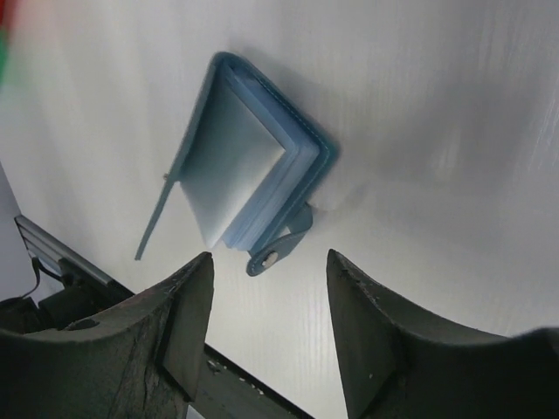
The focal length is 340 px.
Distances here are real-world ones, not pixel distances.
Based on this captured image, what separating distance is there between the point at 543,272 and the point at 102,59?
0.313 meters

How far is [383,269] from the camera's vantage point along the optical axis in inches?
6.98

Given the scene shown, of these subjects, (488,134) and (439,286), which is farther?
(439,286)

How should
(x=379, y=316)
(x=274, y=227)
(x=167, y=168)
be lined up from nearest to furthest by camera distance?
(x=379, y=316) → (x=274, y=227) → (x=167, y=168)

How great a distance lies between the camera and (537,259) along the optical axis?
0.428ft

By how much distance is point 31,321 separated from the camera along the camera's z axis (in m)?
0.430

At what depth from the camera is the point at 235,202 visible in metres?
0.205

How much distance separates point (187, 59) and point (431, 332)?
0.203 metres

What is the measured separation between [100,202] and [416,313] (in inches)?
14.84

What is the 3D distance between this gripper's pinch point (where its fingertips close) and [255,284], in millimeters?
108

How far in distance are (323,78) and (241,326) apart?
0.210m

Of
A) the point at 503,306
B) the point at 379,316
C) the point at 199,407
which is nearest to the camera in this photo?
the point at 379,316

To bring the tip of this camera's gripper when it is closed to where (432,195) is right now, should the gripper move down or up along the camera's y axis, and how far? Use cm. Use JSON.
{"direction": "up", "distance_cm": 2.8}

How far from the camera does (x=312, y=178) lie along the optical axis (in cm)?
18.0

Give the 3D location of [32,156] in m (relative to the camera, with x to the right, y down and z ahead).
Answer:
(-0.342, -0.077, 0.468)

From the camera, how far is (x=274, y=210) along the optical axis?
0.199 m

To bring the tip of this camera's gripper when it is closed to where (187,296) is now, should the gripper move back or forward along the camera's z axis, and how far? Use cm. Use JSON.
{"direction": "back", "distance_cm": 4.8}

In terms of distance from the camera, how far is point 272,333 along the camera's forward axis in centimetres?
26.1

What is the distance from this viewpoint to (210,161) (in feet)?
0.675

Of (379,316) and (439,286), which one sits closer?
(379,316)

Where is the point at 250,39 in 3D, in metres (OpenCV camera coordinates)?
(-0.015, -0.089, 0.175)

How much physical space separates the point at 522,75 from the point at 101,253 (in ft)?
1.508

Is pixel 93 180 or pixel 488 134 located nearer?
pixel 488 134

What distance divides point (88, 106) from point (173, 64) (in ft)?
0.463

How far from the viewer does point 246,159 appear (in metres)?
0.187

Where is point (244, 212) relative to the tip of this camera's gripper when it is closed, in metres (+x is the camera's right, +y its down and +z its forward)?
(-0.017, -0.020, 0.056)

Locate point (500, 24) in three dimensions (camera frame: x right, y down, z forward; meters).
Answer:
(0.073, -0.062, 0.112)
